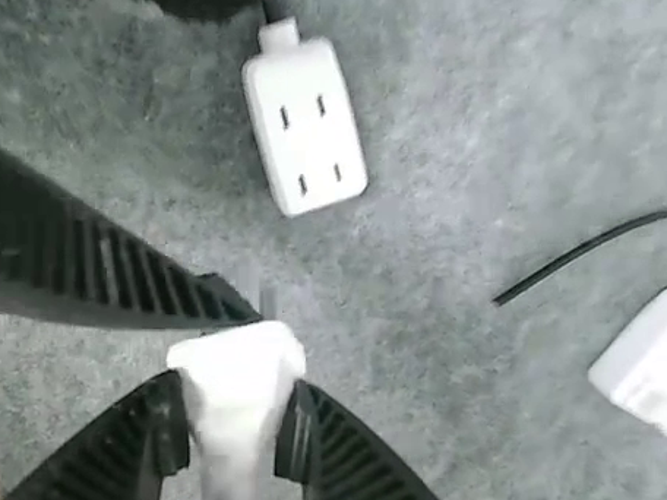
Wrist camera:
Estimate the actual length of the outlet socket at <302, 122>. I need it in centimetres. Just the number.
5.8

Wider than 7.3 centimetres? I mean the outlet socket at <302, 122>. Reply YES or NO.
NO.

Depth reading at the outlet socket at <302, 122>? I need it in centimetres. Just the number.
20.4

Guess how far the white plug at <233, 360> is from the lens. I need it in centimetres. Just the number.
11.4

